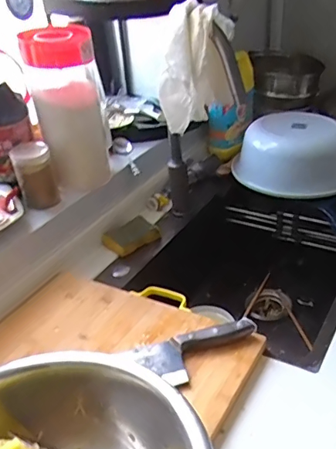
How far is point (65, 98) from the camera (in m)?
0.801
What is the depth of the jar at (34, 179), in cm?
83.5
